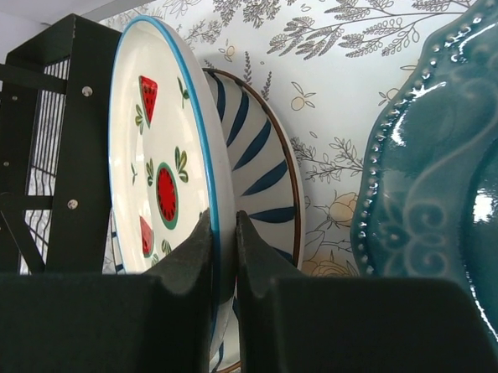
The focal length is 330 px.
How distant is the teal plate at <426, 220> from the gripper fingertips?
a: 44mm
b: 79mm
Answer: b
